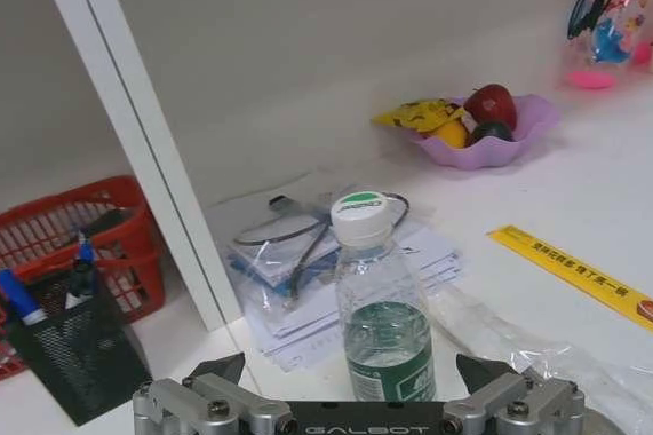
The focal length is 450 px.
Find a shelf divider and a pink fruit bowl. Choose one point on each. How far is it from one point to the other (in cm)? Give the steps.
Shelf divider: at (141, 153), depth ≈ 35.3 cm
Pink fruit bowl: at (490, 126), depth ≈ 61.6 cm
Gap across the image ≈ 38.5 cm
Depth gap = 61.6 - 35.3 = 26.3 cm
Straight-line distance = √(gap across the image² + depth gap²) = √(38.5² + 26.3²) = 46.6 cm
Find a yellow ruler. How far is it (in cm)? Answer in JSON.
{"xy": [598, 285], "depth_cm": 40.4}
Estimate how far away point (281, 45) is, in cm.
59.9
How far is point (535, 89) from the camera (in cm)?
84.2
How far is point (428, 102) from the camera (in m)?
0.658
